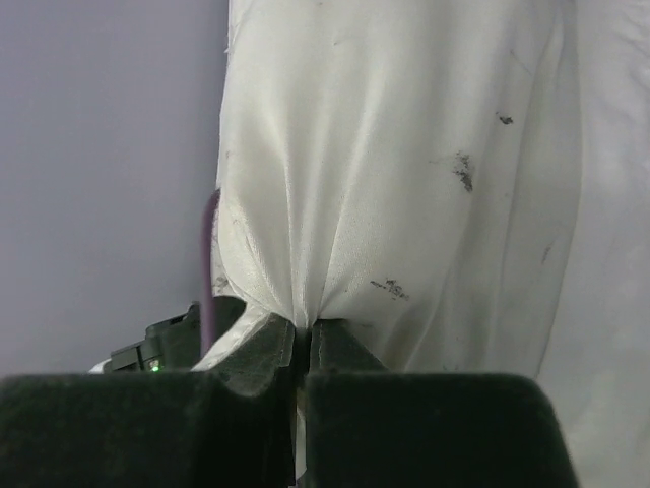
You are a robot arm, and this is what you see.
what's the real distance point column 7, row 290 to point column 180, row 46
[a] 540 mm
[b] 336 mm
[a]
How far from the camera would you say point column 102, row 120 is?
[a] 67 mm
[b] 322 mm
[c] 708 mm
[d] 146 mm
[c]
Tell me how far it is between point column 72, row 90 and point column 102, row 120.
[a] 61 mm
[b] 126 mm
[a]
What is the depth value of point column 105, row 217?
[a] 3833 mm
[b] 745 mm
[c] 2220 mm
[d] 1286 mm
[b]
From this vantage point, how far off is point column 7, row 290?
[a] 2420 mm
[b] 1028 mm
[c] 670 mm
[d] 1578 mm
[c]
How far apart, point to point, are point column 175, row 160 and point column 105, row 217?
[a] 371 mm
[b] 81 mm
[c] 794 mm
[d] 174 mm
[d]
